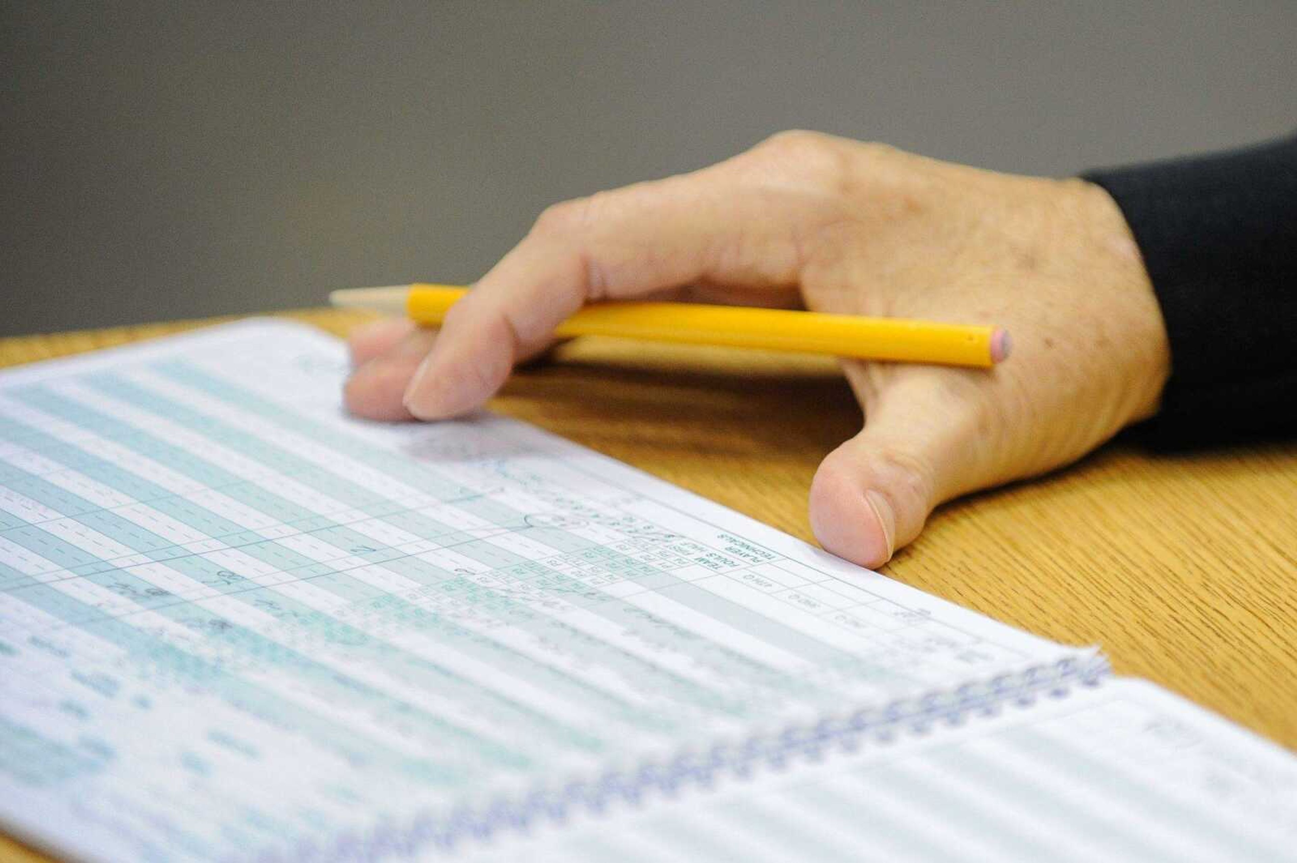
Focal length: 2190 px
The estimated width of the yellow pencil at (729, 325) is 0.8 cm.
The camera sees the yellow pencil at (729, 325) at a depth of 46.9 cm.
